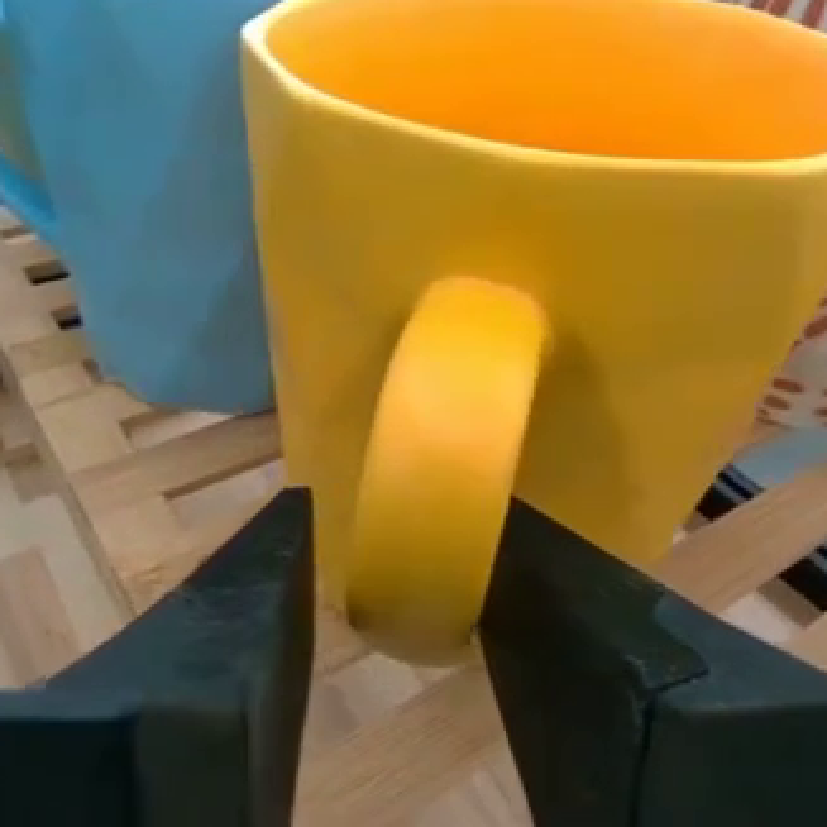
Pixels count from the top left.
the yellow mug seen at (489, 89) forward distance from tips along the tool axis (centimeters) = 5.9
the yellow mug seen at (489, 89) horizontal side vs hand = right
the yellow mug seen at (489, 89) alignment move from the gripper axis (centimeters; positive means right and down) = [1.8, -5.2]
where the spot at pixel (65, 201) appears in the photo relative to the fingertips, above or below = above
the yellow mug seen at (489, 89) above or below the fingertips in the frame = above
